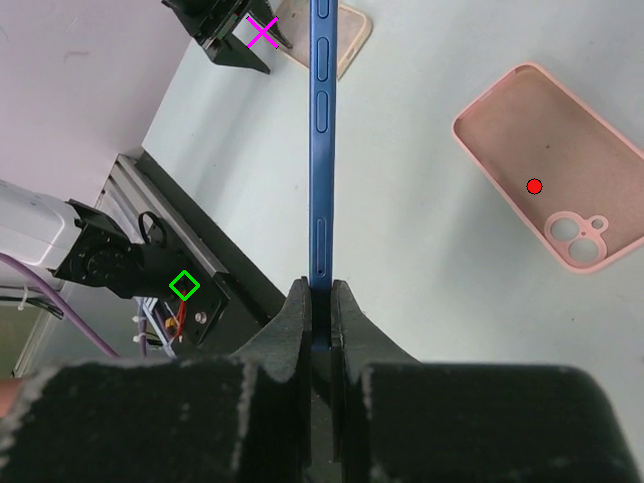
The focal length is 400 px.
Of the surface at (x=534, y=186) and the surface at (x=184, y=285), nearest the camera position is the surface at (x=534, y=186).
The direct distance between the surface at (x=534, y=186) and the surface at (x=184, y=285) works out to 38.6 centimeters.
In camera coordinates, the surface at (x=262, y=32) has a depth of 50.0 centimeters.
